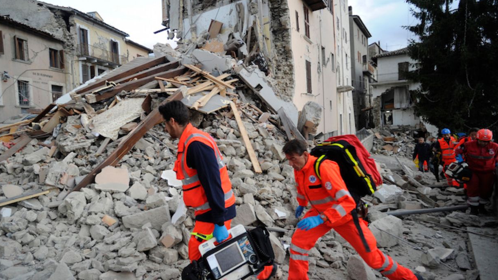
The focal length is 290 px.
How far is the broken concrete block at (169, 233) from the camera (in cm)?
356.1
